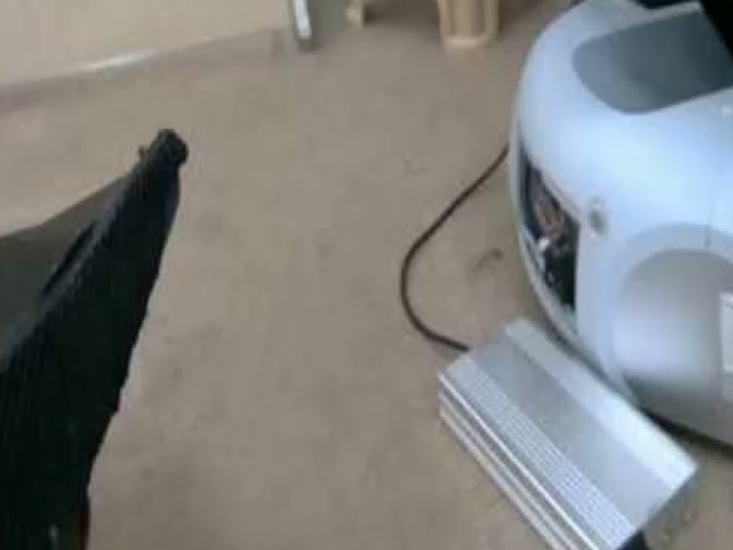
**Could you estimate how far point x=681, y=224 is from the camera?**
23.8 inches

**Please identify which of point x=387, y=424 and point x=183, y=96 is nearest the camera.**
point x=387, y=424

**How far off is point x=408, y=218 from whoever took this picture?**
41.3 inches

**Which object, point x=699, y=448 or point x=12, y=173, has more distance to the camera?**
point x=12, y=173

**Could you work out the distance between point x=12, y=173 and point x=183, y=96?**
12.0 inches

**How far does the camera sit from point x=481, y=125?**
47.5 inches

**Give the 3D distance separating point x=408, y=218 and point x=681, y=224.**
19.3 inches

